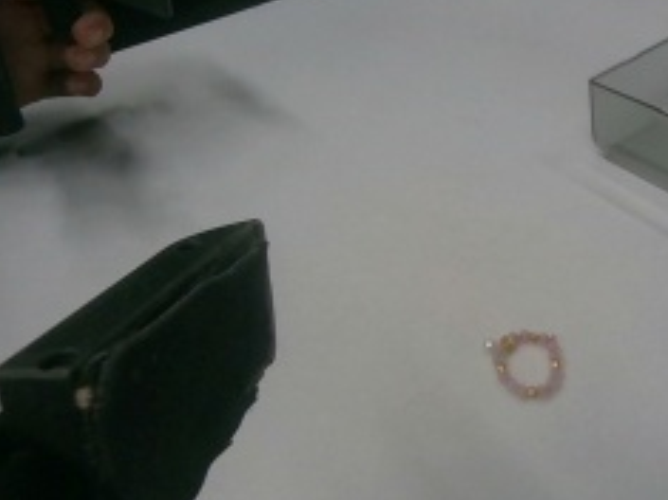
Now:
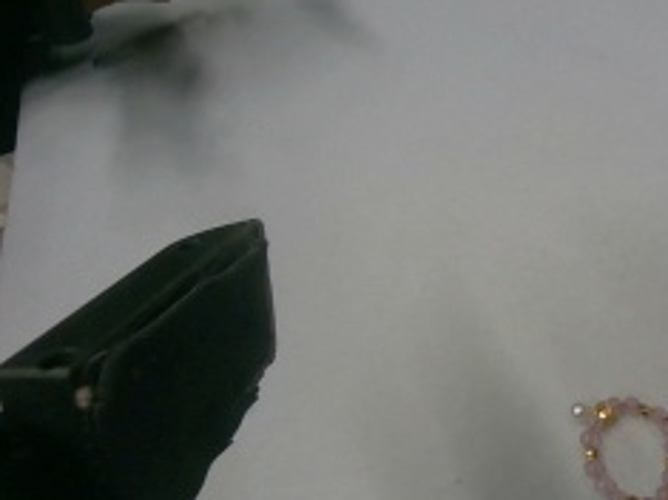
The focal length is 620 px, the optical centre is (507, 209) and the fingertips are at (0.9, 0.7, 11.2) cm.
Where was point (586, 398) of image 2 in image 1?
[493, 336]
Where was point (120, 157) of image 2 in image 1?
[68, 226]
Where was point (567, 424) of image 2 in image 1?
[482, 354]
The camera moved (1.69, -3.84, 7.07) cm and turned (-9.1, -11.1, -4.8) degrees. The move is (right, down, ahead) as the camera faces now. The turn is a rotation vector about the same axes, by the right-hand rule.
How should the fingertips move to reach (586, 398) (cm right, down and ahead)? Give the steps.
Match in image 1: (493, 336)
Lens distortion: small
Corrected for the turn = (493, 336) rotated by (9.1, 11.1, 4.8) degrees = (607, 240)
Shift in y = 240 - 398 = -158 px
Pixels from centre = 240 - 209 = 31 px
Depth = (focal length * move down - pixels from centre * move ahead) / shift = (620 * (-3.84) - 31 * 7.07) / (-158) = (-2380.8 - 219.17) / (-158) = -2599.97 / (-158) = 16.5 cm
Right of the camera = (x - centre x) * depth / focal length = (586 - 507) * 16.5 / 620 = 2.1 cm
Down from the camera = (y - centre y) * depth / focal length = (398 - 209) * 16.5 / 620 = 5.0 cm
Offset = (right, down, depth) - fingertips = (2.1, 5.0, 16.5) - (0.9, 0.7, 11.2) = (1.2, 4.3, 5.3) cm
Between the fingers? no
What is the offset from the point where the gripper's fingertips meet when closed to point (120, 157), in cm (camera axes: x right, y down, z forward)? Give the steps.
Match in image 1: (68, 226)
Lens distortion: small
Corrected for the turn = (68, 226) rotated by (9.1, 11.1, 4.8) degrees = (228, 102)
Shift in x = 228 - 120 = 108 px
Pixels from centre = 228 - 507 = -279 px
Depth = (focal length * move right - pixels from centre * move ahead) / shift = (620 * 1.69 - (-279) * 7.07) / 108 = (1047.8 - (-1972.53)) / 108 = 3020.33 / 108 = 28.0 cm
Right of the camera = (x - centre x) * depth / focal length = (120 - 507) * 28.0 / 620 = -17.5 cm
Down from the camera = (y - centre y) * depth / focal length = (157 - 209) * 28.0 / 620 = -2.3 cm
Offset = (right, down, depth) - fingertips = (-17.5, -2.3, 28.0) - (0.9, 0.7, 11.2) = (-18.4, -3.0, 16.8) cm
Between the fingers? no
